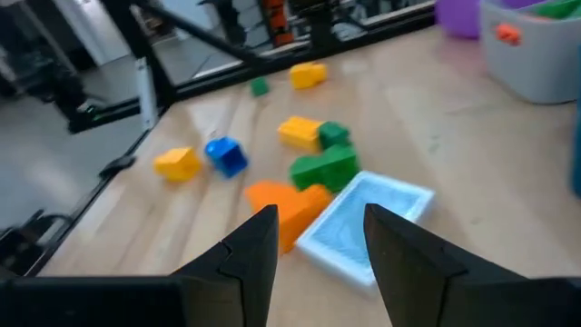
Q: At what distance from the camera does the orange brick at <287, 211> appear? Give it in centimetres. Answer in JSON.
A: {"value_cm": 23.2}
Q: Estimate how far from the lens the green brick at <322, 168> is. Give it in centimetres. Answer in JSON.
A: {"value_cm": 26.4}
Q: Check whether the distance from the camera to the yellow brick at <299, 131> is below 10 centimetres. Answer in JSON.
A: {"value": false}
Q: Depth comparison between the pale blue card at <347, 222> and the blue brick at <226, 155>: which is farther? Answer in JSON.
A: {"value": "blue brick"}
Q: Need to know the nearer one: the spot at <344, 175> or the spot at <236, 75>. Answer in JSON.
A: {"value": "spot at <344, 175>"}
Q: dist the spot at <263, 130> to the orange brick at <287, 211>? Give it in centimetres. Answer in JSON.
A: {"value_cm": 21.1}
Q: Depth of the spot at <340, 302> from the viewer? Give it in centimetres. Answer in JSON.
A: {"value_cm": 19.3}
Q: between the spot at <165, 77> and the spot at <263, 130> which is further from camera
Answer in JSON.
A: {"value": "spot at <165, 77>"}
